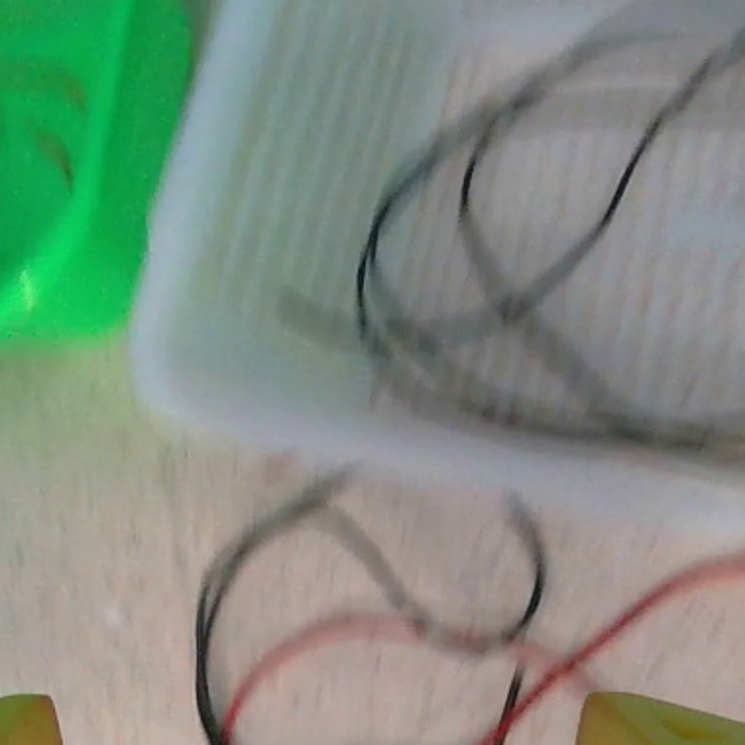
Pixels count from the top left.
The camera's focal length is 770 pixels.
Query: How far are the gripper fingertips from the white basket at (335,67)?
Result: roughly 10.9 inches
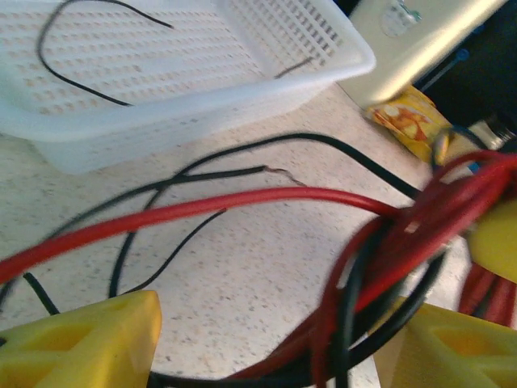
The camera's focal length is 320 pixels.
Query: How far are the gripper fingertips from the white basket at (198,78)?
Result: roughly 12.0 inches
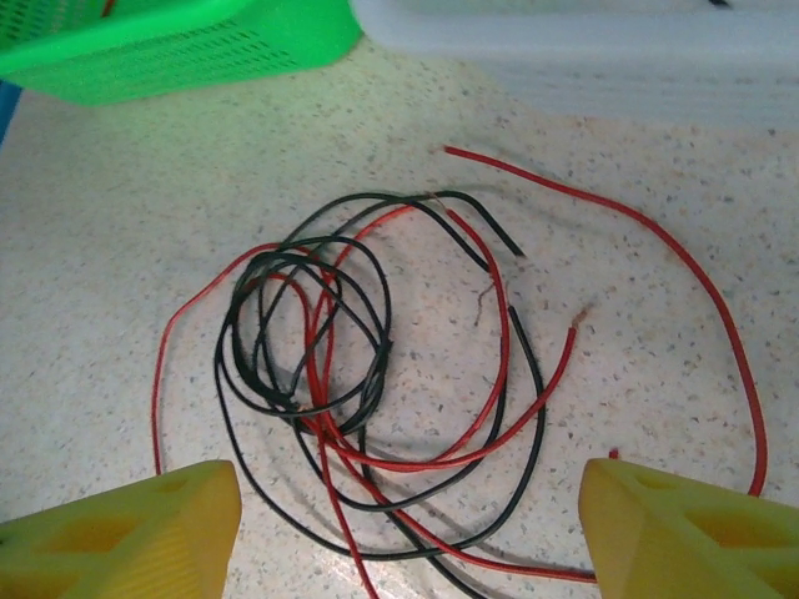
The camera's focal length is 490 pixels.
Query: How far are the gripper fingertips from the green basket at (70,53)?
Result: roughly 12.4 inches
